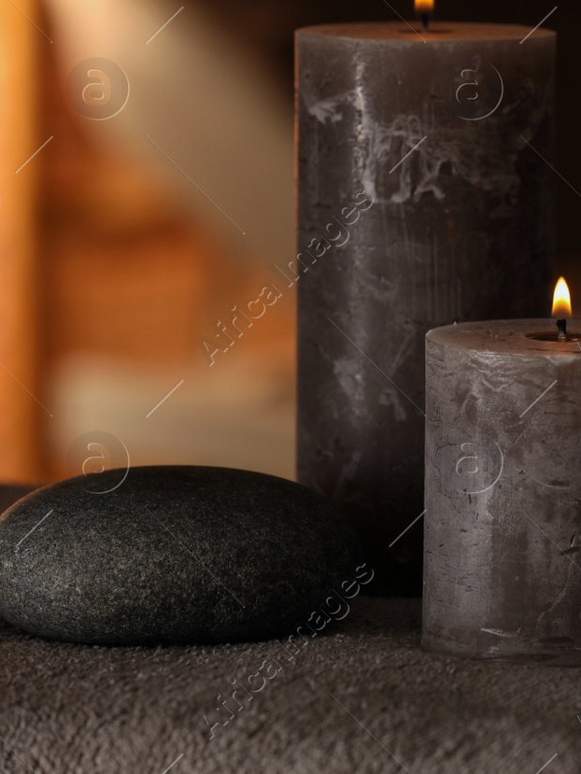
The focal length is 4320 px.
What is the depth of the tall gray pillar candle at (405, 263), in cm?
116.1
